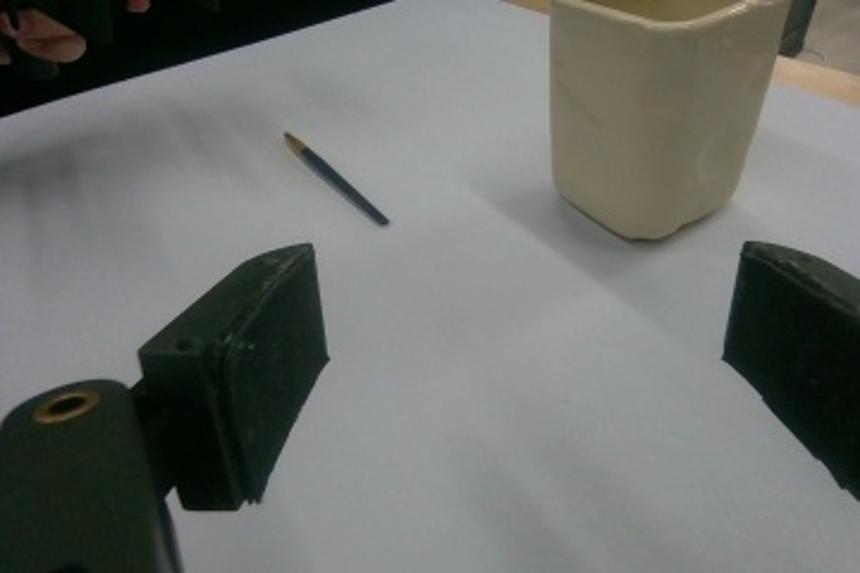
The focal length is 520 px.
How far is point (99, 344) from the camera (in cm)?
25.0
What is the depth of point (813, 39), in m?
2.17
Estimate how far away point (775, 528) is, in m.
0.16
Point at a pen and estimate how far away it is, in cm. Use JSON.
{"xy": [297, 146], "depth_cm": 36.0}
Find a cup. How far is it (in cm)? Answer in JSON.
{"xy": [660, 63], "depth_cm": 19.9}
